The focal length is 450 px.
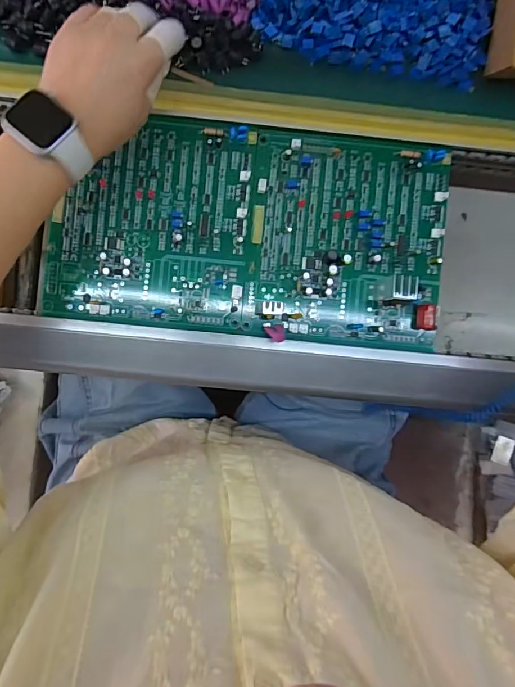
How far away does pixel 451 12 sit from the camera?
0.392 m

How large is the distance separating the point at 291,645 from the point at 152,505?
0.354 feet

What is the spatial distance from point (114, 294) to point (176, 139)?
0.496 ft

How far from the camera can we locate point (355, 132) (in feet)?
1.348

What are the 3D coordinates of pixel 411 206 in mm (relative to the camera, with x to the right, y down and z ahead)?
(139, -128, 424)

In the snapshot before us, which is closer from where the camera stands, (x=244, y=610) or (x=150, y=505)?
(x=244, y=610)

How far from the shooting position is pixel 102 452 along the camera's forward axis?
0.503m

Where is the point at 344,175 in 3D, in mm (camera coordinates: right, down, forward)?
(78, -155, 412)

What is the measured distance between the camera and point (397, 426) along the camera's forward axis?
567mm

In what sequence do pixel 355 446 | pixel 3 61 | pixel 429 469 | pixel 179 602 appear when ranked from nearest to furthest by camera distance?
pixel 179 602, pixel 3 61, pixel 355 446, pixel 429 469

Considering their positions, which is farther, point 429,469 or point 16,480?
point 429,469

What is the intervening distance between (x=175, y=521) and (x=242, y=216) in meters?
0.260

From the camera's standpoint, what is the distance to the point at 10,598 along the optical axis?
22.9 centimetres

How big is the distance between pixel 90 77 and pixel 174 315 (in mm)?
196

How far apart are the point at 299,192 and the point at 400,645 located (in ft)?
1.101

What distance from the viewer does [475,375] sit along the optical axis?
413 mm

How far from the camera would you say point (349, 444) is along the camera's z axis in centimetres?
55.2

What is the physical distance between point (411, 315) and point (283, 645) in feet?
0.979

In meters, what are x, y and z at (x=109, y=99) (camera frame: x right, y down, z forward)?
(-0.102, -0.167, 0.288)

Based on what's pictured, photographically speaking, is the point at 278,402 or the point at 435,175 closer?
the point at 435,175

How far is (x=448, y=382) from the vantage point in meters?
0.419

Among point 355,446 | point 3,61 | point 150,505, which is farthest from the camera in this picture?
point 355,446

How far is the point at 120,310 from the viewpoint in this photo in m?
0.392
